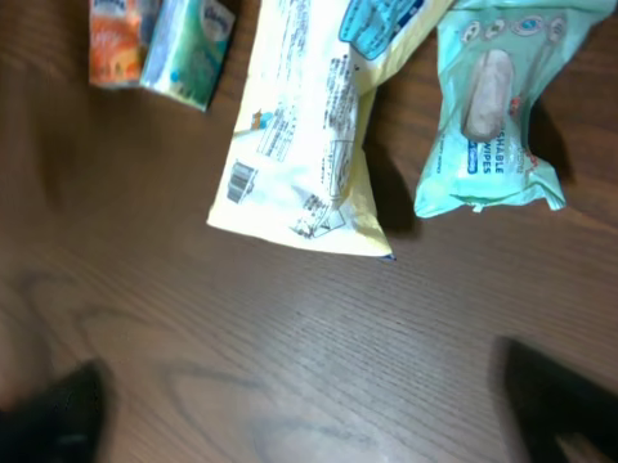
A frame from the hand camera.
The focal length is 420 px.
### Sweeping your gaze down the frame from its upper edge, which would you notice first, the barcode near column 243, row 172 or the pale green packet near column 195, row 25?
the pale green packet

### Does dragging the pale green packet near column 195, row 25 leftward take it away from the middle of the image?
yes

